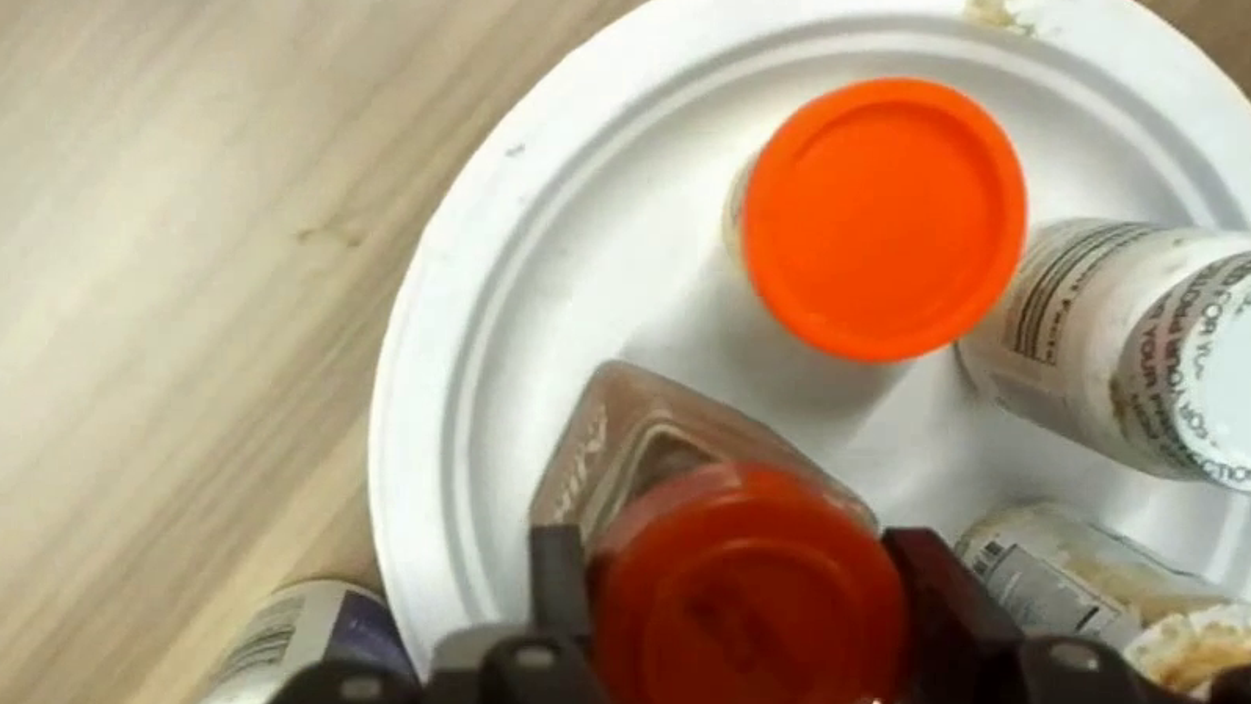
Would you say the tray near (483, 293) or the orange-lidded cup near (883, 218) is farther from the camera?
The tray, by depth.
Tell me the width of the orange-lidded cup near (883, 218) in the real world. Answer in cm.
About 5.1 cm across.
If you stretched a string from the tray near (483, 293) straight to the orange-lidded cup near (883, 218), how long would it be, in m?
Around 0.082 m, point to point.
